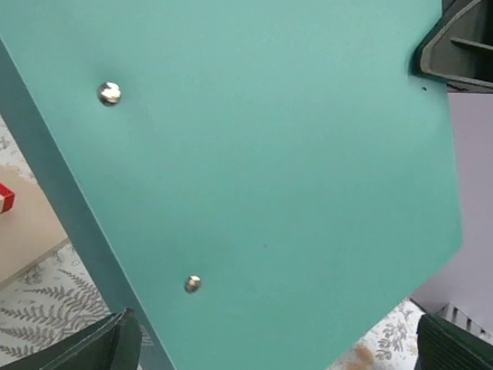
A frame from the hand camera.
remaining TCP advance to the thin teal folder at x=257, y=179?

8.9 centimetres

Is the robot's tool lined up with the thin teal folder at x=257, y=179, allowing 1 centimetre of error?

no

